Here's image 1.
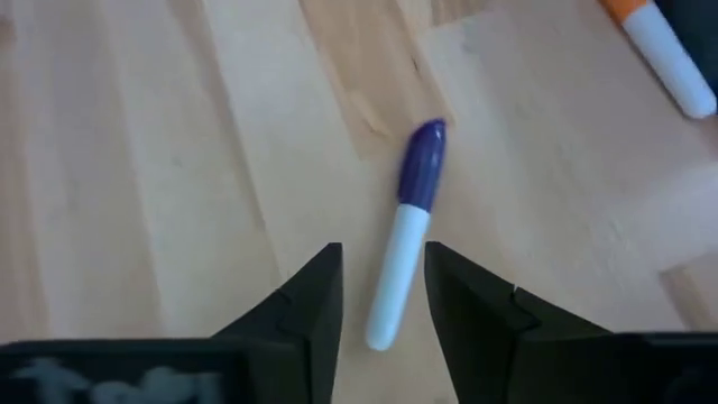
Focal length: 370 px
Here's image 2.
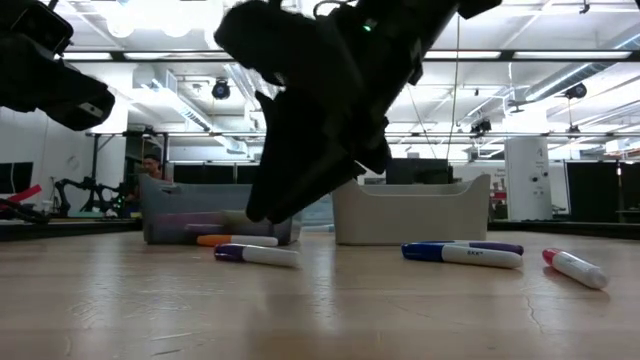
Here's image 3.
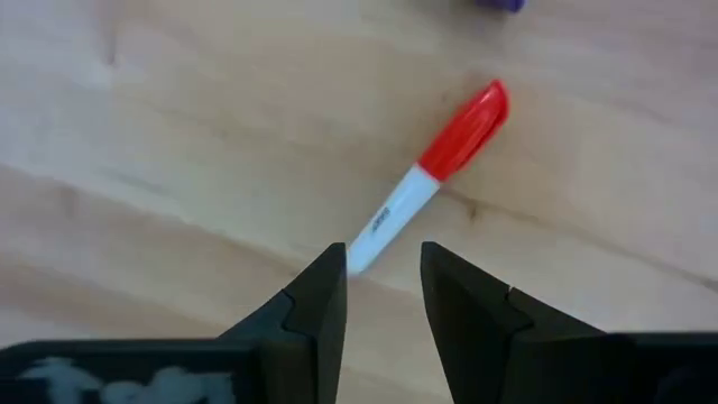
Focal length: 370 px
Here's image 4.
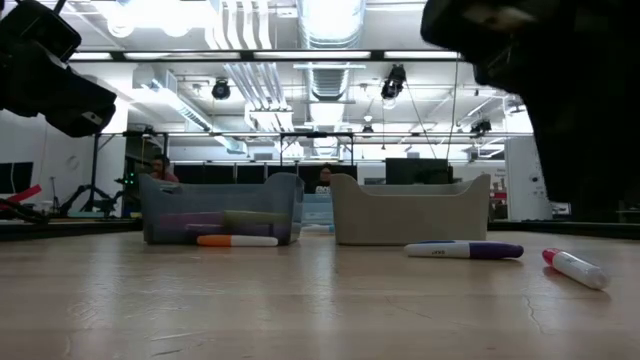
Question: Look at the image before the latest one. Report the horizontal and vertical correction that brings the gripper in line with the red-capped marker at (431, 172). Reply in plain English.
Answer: 0.015 meters to the right and 0.021 meters up in the gripper's own frame.

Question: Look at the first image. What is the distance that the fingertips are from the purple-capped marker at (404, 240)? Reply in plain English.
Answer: 0.026 meters, roughly.

